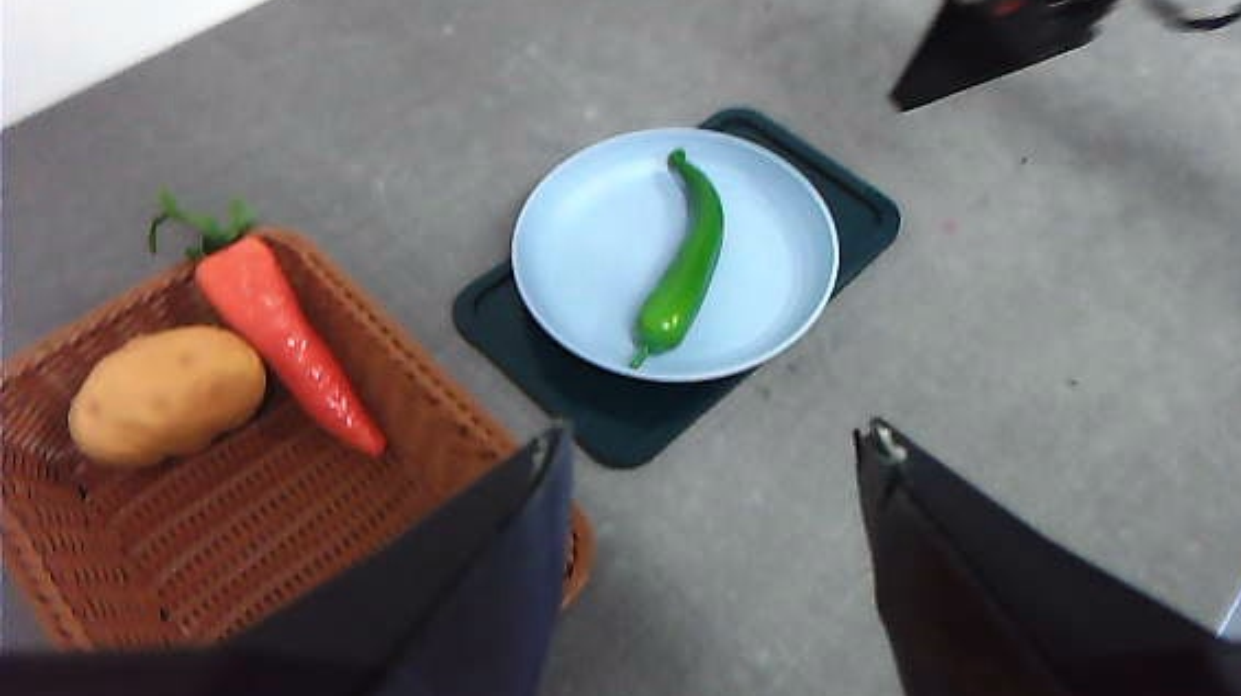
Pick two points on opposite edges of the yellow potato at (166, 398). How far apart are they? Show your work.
Actual size ≈ 6.3 cm
Opposite edges: (149, 333), (181, 452)
Size in pixels = √((181 - 149)² + (452 - 333)²) = 123 px
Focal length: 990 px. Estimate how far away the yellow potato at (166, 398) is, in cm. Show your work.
Distance from the camera = focal length · actual size / size in pixels = 990 · 6.3 / 123 = 50.7 cm
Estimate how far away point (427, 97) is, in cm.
74.0
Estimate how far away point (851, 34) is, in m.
0.81
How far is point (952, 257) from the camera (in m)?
0.66
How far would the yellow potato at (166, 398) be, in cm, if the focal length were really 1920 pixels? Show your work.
Distance from the camera = focal length · actual size / size in pixels = 1920 · 6.3 / 123 = 98.3 cm
